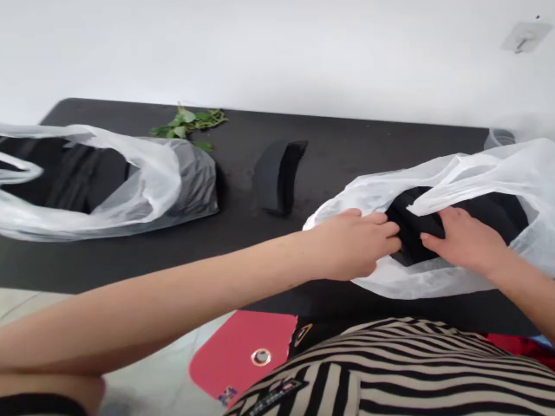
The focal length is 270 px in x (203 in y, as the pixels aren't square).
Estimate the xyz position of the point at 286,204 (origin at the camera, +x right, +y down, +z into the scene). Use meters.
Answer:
(0.022, -0.011, 0.627)

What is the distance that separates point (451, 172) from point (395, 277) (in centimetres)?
21.9

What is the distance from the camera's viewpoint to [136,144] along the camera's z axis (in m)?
0.52

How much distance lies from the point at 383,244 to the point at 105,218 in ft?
1.47

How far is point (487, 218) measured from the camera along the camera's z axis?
37.8cm

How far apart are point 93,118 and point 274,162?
51.4cm

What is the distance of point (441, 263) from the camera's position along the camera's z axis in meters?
0.36

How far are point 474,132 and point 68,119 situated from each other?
3.336 feet

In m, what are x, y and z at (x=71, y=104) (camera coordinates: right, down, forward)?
(-0.504, -0.357, 0.841)

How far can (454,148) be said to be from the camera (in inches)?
21.19

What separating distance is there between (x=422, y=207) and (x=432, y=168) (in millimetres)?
96

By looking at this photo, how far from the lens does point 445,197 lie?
0.32 m

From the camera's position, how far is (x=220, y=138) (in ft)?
2.38

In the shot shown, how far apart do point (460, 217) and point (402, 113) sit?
39.6 cm

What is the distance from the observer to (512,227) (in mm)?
355

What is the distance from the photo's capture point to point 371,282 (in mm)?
368

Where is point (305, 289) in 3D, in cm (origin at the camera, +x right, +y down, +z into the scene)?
(5.6, 20.5, 54.8)

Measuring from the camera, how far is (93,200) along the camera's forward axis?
608 millimetres
